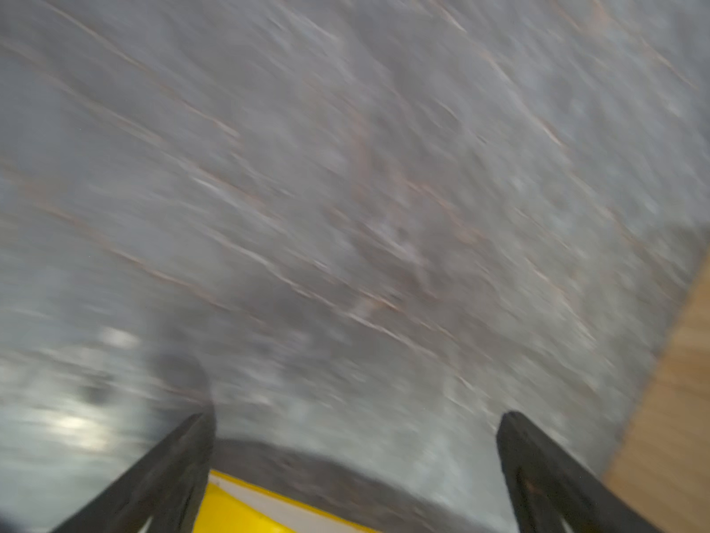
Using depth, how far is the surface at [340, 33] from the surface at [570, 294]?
6.3 in
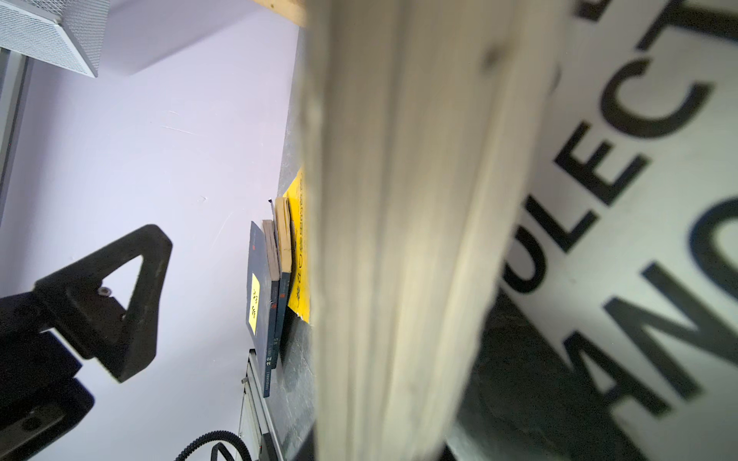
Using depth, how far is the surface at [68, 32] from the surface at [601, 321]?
21.4 in
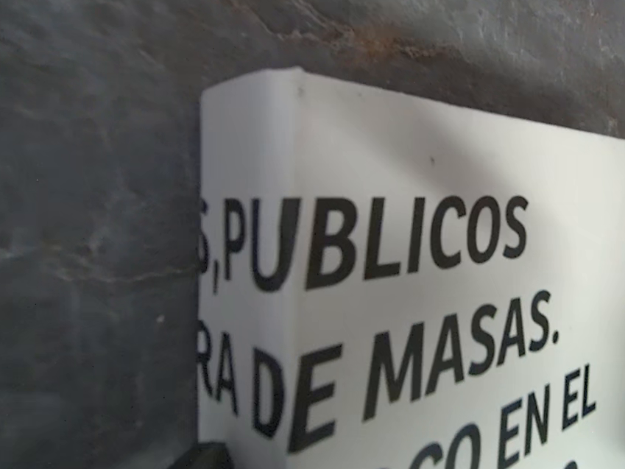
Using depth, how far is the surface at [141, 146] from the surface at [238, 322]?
1.6 in
